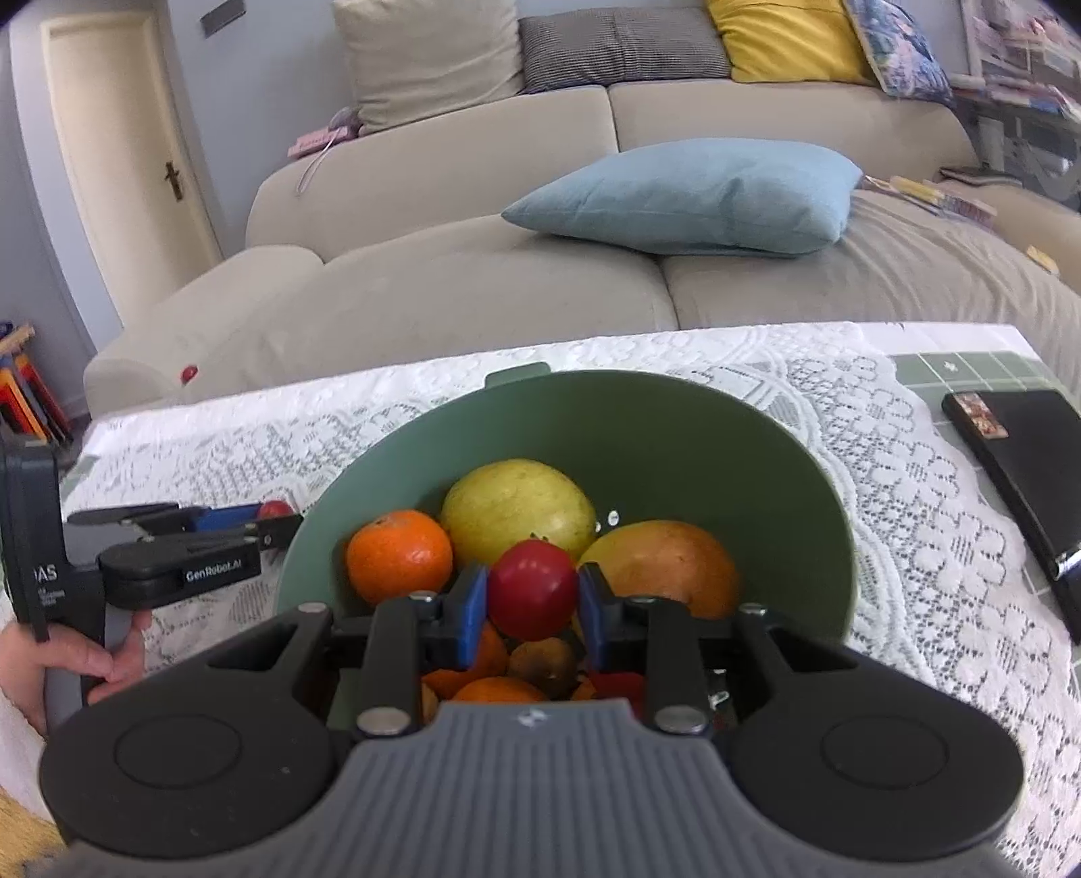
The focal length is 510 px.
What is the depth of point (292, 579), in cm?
17.0
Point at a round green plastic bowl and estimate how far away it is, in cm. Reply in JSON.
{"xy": [650, 446], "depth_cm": 22.5}
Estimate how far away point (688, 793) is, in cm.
4.3
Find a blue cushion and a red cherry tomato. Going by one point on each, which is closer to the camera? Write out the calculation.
Blue cushion: pixel (707, 196), depth ≈ 50.0 cm
Red cherry tomato: pixel (534, 577), depth ≈ 13.1 cm
Compare the depths: 13.1 < 50.0
Answer: red cherry tomato
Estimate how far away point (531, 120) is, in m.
0.948
